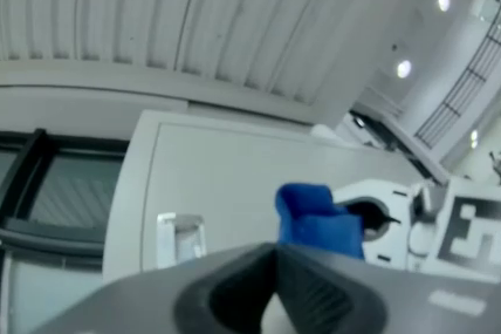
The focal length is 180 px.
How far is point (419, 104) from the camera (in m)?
4.145
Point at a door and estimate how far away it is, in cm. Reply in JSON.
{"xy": [222, 179], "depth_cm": 20.8}
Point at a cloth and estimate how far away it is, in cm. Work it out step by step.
Position in the image: (315, 222)
Endpoints: (276, 209), (363, 226)
Span in the image = sqrt((363 - 276)**2 + (226 - 209)**2) = 89 px
Real span ~ 7.8 cm
Depth = focal length * real span / span in the image = 180 * 7.8 / 89 = 15.8 cm
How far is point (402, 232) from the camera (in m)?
0.123
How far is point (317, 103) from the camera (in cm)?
165.6
